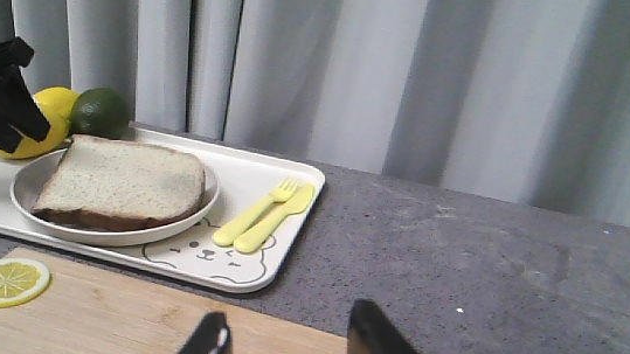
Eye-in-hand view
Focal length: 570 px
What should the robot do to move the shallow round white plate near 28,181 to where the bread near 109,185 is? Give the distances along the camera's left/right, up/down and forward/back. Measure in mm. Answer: 89 to the right, 4 down and 37 back
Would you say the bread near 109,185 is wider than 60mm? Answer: Yes.
